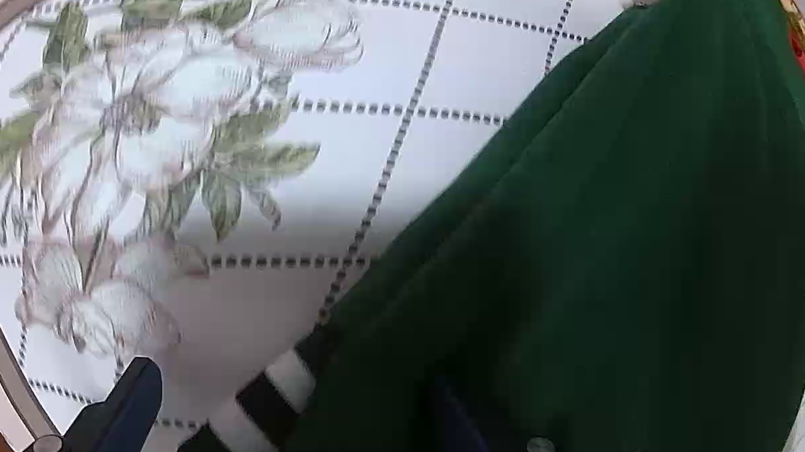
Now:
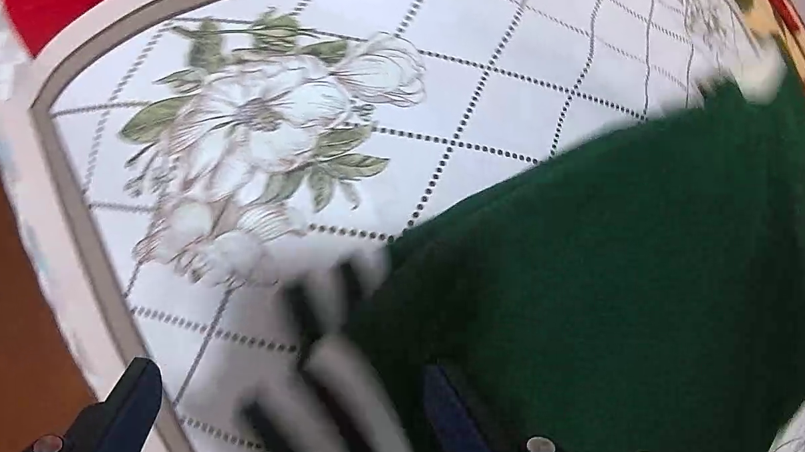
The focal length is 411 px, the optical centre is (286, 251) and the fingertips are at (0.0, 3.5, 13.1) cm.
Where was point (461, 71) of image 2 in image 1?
[409, 17]
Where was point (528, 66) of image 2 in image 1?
[496, 4]
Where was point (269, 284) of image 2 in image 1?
[168, 348]
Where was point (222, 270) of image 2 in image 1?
[106, 335]
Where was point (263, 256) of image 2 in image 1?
[153, 313]
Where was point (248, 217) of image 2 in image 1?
[127, 259]
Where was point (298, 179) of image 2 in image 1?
[190, 195]
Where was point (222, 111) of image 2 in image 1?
[86, 116]
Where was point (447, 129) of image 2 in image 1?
[400, 94]
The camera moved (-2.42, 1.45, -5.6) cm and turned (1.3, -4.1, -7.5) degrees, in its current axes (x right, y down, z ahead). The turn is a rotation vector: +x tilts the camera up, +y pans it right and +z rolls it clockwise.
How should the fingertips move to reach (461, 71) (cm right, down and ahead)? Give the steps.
Same point in image 1: (409, 17)
Lens distortion: large, but it mostly cancels out here
With the camera's turn undone = (409, 17) rotated by (-1.3, 4.1, 7.5) degrees = (470, 43)
Disparity in y = 43 - 71 = -28 px
Pixels from centre = 43 - 251 = -208 px
Depth = (focal length × move down - pixels from centre × move ahead) / disparity = (411 × 1.45 - (-208) × (-5.6)) / (-28) = (595.95 - 1164.8) / (-28) = -568.85 / (-28) = 20.3 cm
Right of the camera ≈ 10.0 cm
Down from the camera ≈ -10.2 cm
From the fingertips = (right, down, depth) - fingertips = (10.0, -10.2, 20.3) - (0.0, 3.5, 13.1) = (10.0, -13.7, 7.2) cm
Would the fingertips close on that exact spot? no
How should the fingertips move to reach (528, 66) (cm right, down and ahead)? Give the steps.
Same point in image 1: (496, 4)
Lens distortion: too large to triangulate
Depth by eye ≈ 19.2 cm
Right of the camera ≈ 14.1 cm
Down from the camera ≈ -10.8 cm
From the fingertips = (right, down, depth) - fingertips = (14.1, -10.8, 19.2) - (0.0, 3.5, 13.1) = (14.1, -14.3, 6.1) cm
Would the fingertips close on that exact spot? no
